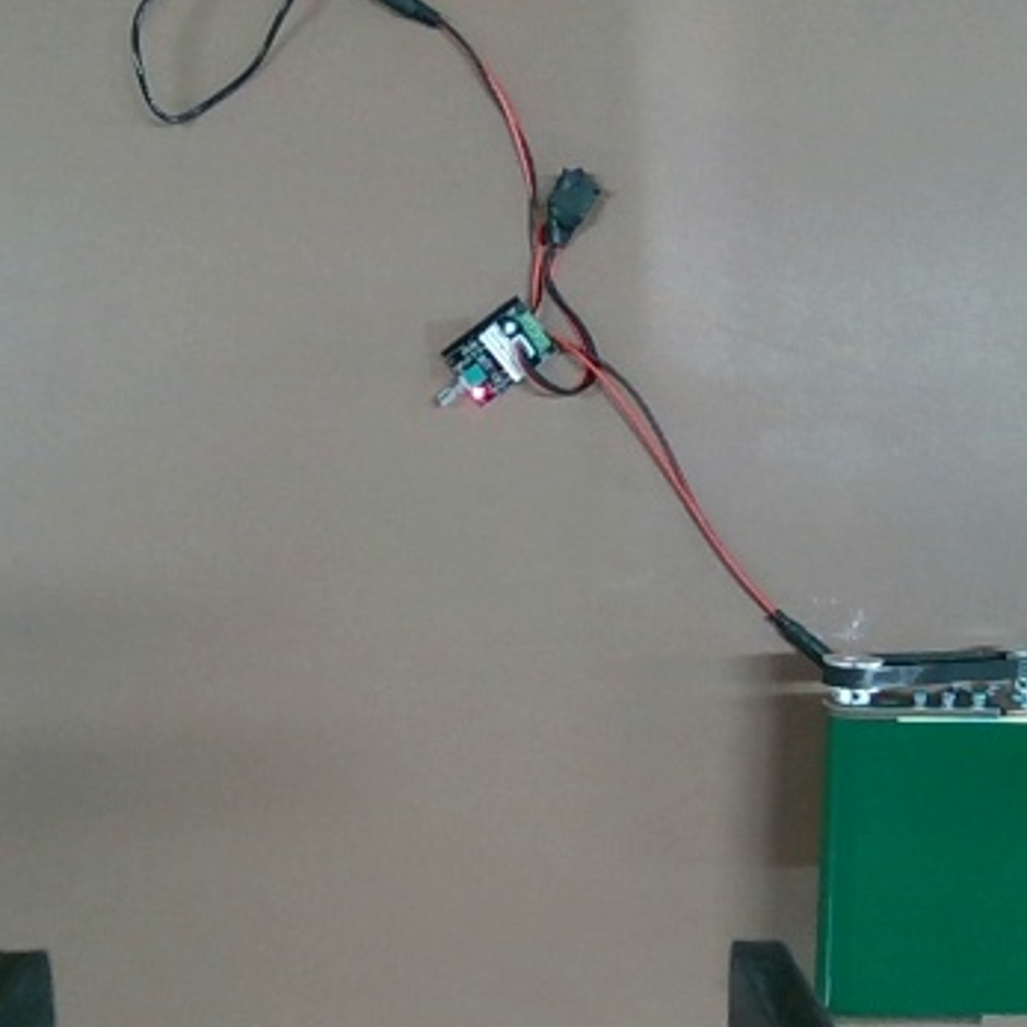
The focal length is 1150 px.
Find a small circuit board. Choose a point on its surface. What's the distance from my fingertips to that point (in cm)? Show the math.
Where the fingertips would meet: at (399, 973), depth ≈ 16.4 cm
Small circuit board: at (510, 341), depth ≈ 58.5 cm
Ahead = object depth - fingertip depth = 58.5 - 16.4 = 42.1 cm
Right of the fingertips ≈ 3.0 cm
Down from the fingertips ≈ -16.3 cm
Total distance = √(ahead² + right² + down²) = √(42.1² + 3.0² + (-16.3)²) = 45.2 cm
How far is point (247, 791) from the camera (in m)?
0.616
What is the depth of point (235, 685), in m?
0.611
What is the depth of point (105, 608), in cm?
60.7
